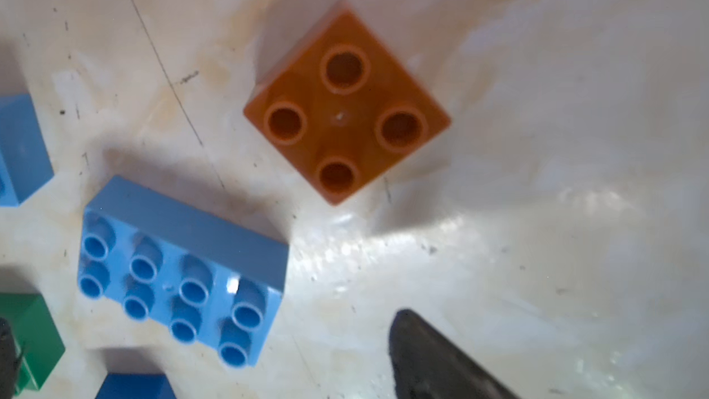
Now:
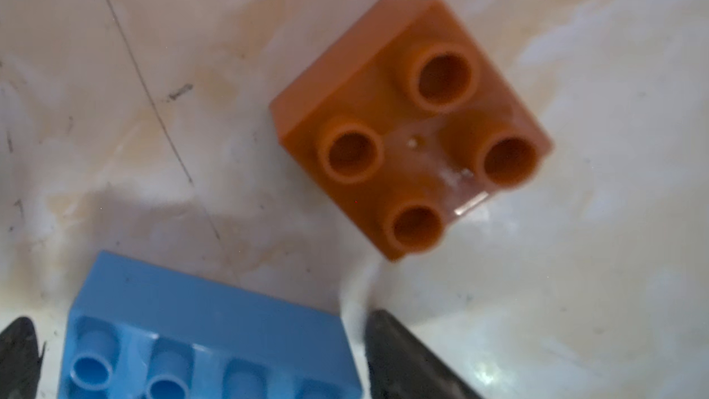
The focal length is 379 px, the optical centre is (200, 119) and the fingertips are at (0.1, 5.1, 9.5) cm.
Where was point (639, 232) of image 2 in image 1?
[592, 203]
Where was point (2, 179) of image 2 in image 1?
[74, 137]
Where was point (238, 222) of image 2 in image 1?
[237, 175]
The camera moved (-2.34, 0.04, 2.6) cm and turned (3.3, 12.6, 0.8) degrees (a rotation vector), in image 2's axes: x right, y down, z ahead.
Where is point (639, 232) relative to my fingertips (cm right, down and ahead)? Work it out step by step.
Match in image 1: (592, 203)
Lens distortion: small
With the camera's turn undone = (592, 203) rotated by (-3.3, -12.6, -0.8) degrees = (454, 206)
Disparity in x = 454 - 639 = -185 px
Pixels from centre = 454 - 200 = 254 px
Depth = (focal length * move right - pixels from centre * move ahead) / disparity = (379 * (-2.34) - 254 * 2.6) / (-185) = (-886.86 - 660.4) / (-185) = -1547.26 / (-185) = 8.4 cm
Right of the camera = (x - centre x) * depth / focal length = (639 - 200) * 8.4 / 379 = 9.7 cm
Down from the camera = (y - centre y) * depth / focal length = (232 - 119) * 8.4 / 379 = 2.5 cm
From the fingertips = (right, down, depth) - fingertips = (9.7, 2.5, 8.4) - (0.1, 5.1, 9.5) = (9.6, -2.6, -1.1) cm
Would the fingertips close on that exact spot? no
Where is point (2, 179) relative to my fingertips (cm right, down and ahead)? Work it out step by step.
Match in image 1: (74, 137)
Lens distortion: small
With the camera's turn undone = (74, 137) rotated by (-3.3, -12.6, -0.8) degrees = (-28, 165)
Disparity in x = -28 - 2 = -30 px
Pixels from centre = -28 - 200 = -228 px
Depth = (focal length * move right - pixels from centre * move ahead) / disparity = (379 * (-2.34) - (-228) * 2.6) / (-30) = (-886.86 - (-592.8)) / (-30) = -294.06 / (-30) = 9.8 cm
Right of the camera = (x - centre x) * depth / focal length = (2 - 200) * 9.8 / 379 = -5.1 cm
Down from the camera = (y - centre y) * depth / focal length = (179 - 119) * 9.8 / 379 = 1.6 cm
From the fingertips = (right, down, depth) - fingertips = (-5.1, 1.6, 9.8) - (0.1, 5.1, 9.5) = (-5.2, -3.5, 0.3) cm
Would the fingertips close on that exact spot? no
